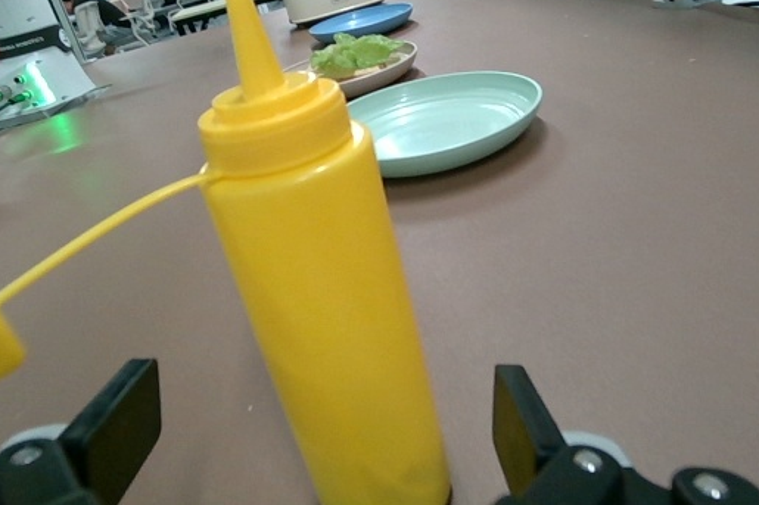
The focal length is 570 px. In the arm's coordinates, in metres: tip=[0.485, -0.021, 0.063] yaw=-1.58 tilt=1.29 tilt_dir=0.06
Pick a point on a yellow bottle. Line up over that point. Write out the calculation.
Yellow bottle: at (295, 196)
Where the gripper would land: (331, 376)
Gap right in the picture ≈ 0.009 m, after correcting for the viewing angle (in raw pixels, the point is left of the landing spot)
Gap up in the picture ≈ -0.008 m, after correcting for the viewing angle (in raw pixels, the point is above the landing spot)
Picture right, in the arm's axes = (cos(yaw), sin(yaw)) = (cos(-1.58), sin(-1.58)) = (-0.009, -1.000)
Picture up, in the arm's axes = (-sin(yaw), cos(yaw)) = (1.000, -0.009)
Move = gap right · picture right + gap up · picture up = 0.009 · (-0.009, -1.000) + (-0.008) · (1.000, -0.009) = (-0.008, -0.009) m
Goal = tip + move = (0.485, -0.021) + (-0.008, -0.009) = (0.477, -0.030) m
Distance to move = √((-0.008)² + (-0.009)²) = 0.012 m
Lined up already (within 0.02 m)? 0.012 < 0.02, so yes
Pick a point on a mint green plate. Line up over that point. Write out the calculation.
Mint green plate: at (439, 122)
Where the gripper would land: (331, 376)
Gap right in the picture ≈ 0.066 m
Gap up in the picture ≈ 0.357 m
Picture right, in the arm's axes = (cos(yaw), sin(yaw)) = (cos(-1.58), sin(-1.58)) = (-0.009, -1.000)
Picture up, in the arm's axes = (-sin(yaw), cos(yaw)) = (1.000, -0.009)
Move = gap right · picture right + gap up · picture up = 0.066 · (-0.009, -1.000) + 0.357 · (1.000, -0.009) = (0.356, -0.069) m
Goal = tip + move = (0.485, -0.021) + (0.356, -0.069) = (0.841, -0.090) m
Distance to move = √(0.356² + (-0.069)²) = 0.363 m
Lined up already (within 0.02 m)? 0.363 ≥ 0.02, so no
